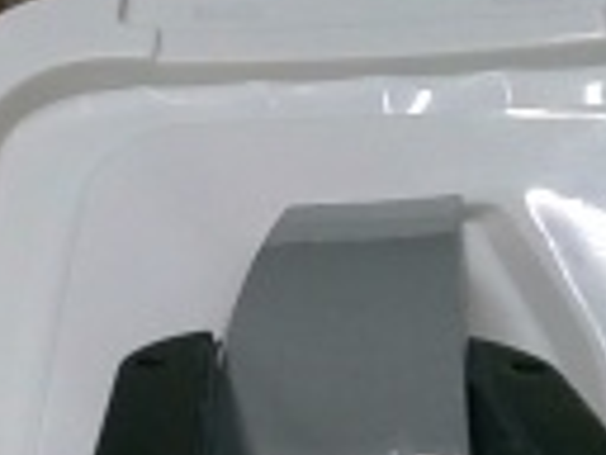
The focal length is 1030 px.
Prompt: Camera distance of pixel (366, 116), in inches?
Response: 7.2

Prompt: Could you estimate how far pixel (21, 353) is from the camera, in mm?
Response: 154

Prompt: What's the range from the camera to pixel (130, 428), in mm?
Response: 81

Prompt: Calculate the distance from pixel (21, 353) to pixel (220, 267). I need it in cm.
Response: 3.4

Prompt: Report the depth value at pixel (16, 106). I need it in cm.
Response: 18.3

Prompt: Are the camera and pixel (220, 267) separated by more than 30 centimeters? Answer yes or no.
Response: No.

